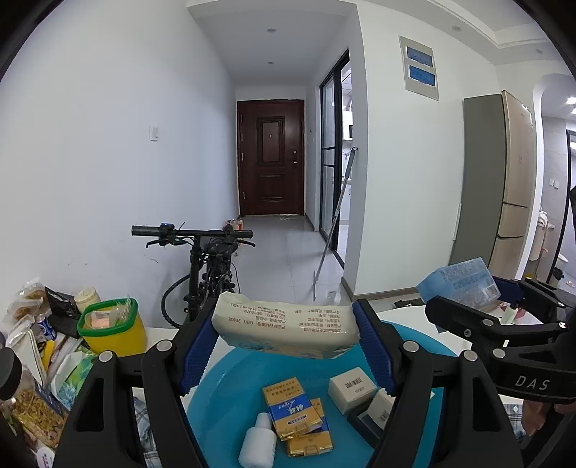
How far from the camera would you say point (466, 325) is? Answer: 9.1 centimeters
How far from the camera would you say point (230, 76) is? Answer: 257.6 centimeters
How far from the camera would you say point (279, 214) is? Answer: 422.7 centimeters
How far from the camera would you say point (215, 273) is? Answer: 125.1 centimeters
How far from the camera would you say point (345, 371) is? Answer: 30.8 centimeters
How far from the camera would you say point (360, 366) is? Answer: 30.2 centimeters
